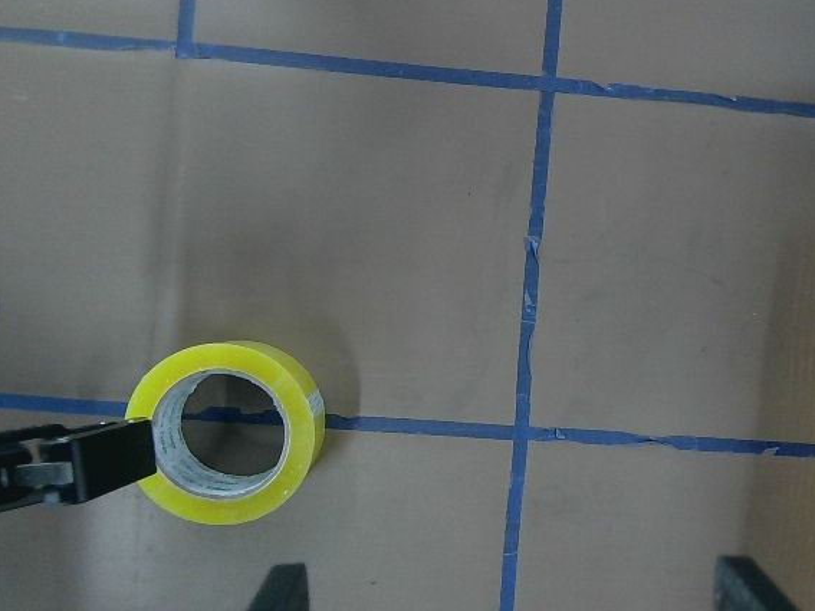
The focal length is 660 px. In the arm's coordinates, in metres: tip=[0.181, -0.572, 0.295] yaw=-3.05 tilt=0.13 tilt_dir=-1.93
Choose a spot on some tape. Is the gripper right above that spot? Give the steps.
Tape: at (190, 489)
Going straight down, the gripper lands at: (452, 432)
Offset right in the image ≈ -0.159 m
Offset up in the image ≈ -0.026 m
Image right, in the arm's axes = (cos(yaw), sin(yaw)) = (cos(-3.05), sin(-3.05)) = (-0.996, -0.091)
Image up, in the arm's axes = (-sin(yaw), cos(yaw)) = (0.091, -0.996)
Move = offset right × image right + offset up × image up = -0.159 × (-0.996, -0.091) + (-0.026) × (0.091, -0.996) = (0.156, 0.040) m
New position = tip + move = (0.181, -0.572) + (0.156, 0.040) = (0.337, -0.532) m
Distance to move = √(0.156² + 0.040²) = 0.161 m
Lined up (within 0.02 m)? 0.161 ≥ 0.02, so no
